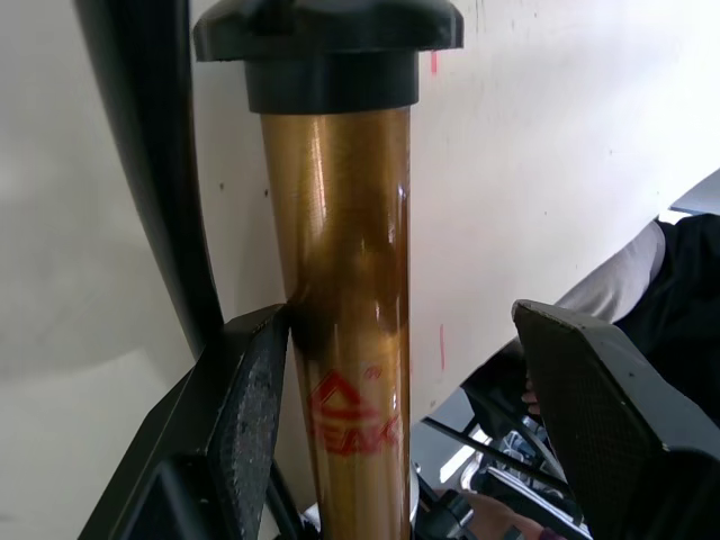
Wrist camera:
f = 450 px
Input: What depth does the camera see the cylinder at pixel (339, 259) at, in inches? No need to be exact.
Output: It's 3 in away.
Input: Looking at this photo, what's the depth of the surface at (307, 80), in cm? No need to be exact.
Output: 6 cm or so.
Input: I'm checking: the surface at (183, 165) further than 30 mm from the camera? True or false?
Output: True
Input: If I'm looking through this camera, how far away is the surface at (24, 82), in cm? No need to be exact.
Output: Maybe 6 cm.
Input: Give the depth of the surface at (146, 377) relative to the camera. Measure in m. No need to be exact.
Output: Close to 0.09 m.
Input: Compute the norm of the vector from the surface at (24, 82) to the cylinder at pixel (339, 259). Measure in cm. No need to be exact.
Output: It's about 5 cm.
